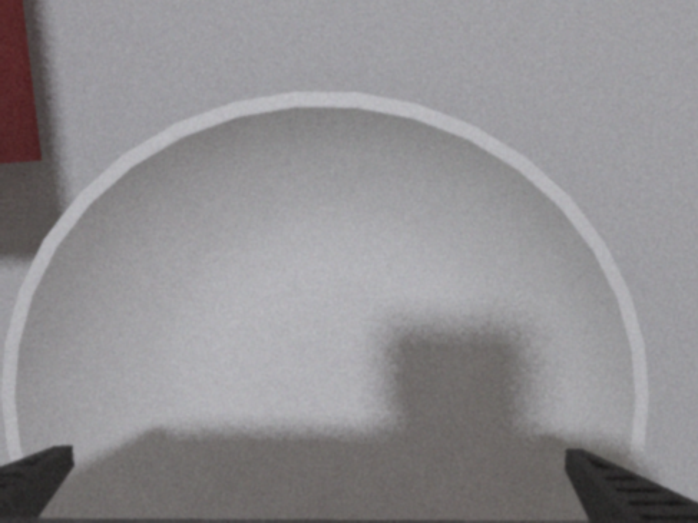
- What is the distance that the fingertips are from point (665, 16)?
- 137 mm
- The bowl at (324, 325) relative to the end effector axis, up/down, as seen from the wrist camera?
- up: 12 mm
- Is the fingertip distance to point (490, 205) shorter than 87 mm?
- yes
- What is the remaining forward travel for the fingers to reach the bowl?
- 46 mm
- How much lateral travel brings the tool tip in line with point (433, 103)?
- right: 27 mm
